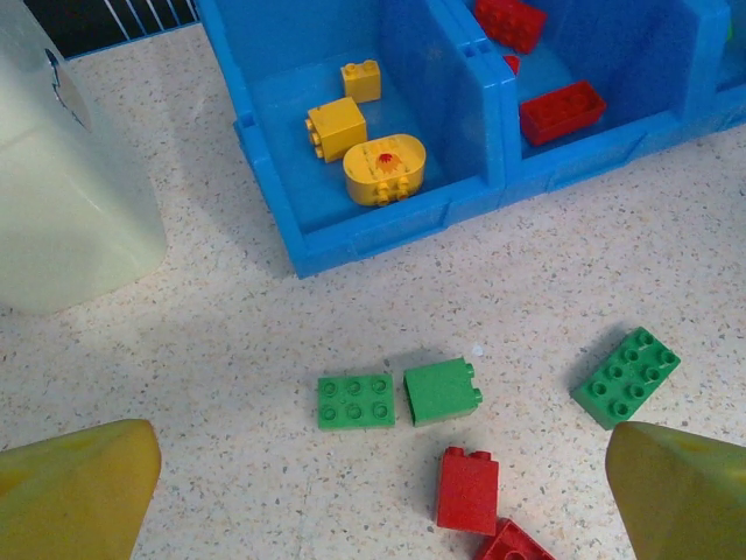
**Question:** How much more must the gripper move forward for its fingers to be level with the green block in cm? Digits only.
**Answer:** 14.7

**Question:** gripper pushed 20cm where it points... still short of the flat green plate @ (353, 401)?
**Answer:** no

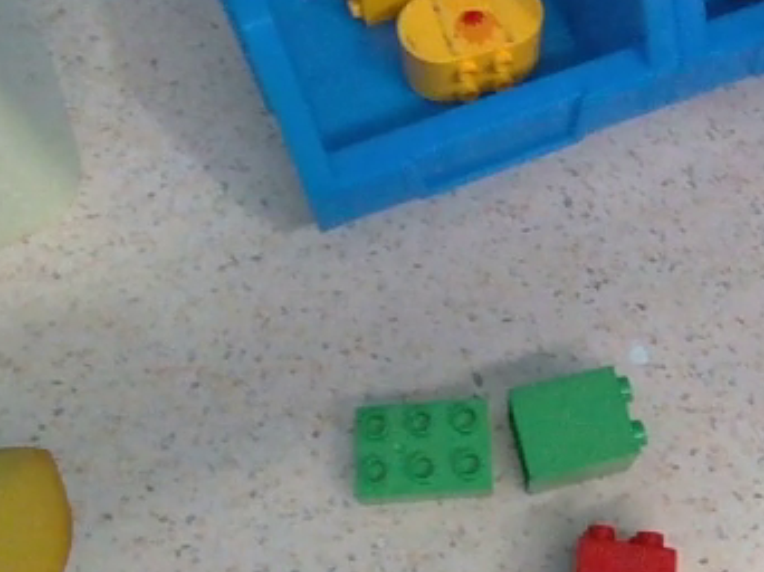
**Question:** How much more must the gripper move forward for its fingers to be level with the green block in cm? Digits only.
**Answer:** 16.0

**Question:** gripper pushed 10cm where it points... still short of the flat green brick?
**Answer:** yes

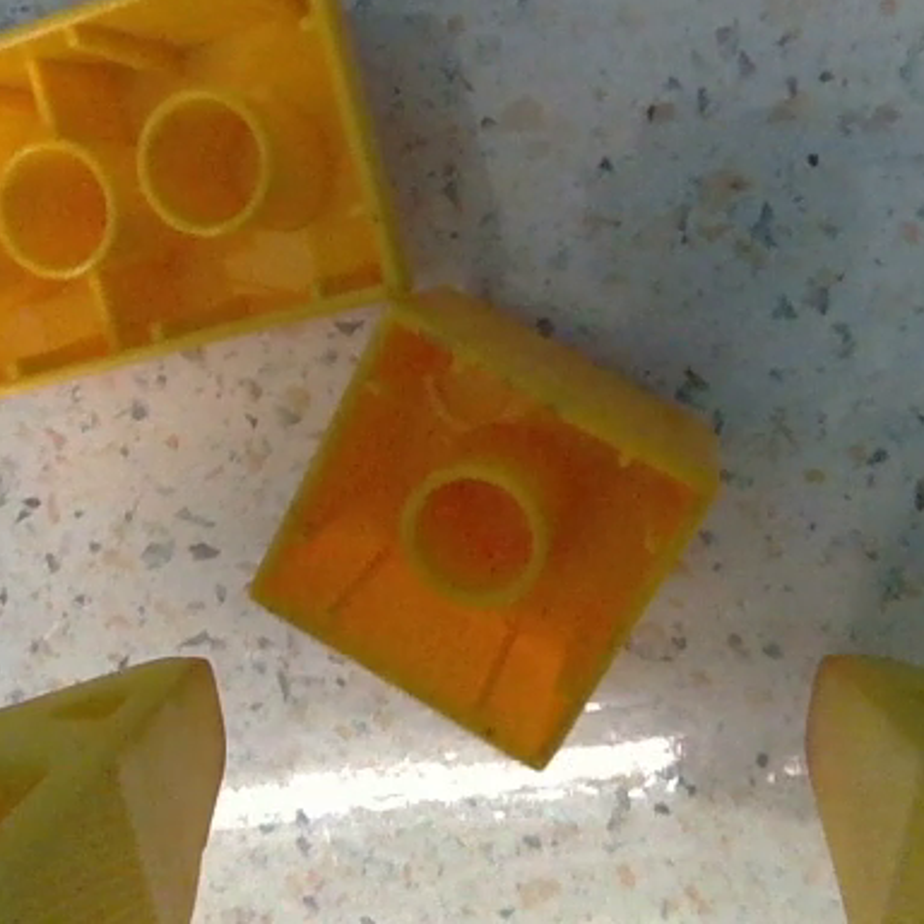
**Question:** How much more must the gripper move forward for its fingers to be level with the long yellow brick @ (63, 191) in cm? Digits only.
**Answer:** 2.1

